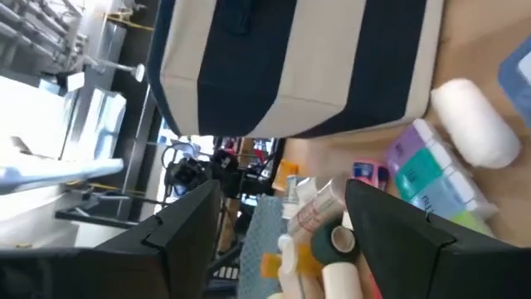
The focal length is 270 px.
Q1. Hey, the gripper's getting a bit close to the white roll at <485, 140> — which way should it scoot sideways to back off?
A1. left

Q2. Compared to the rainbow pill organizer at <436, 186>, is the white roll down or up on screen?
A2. up

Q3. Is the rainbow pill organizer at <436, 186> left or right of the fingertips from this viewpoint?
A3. right

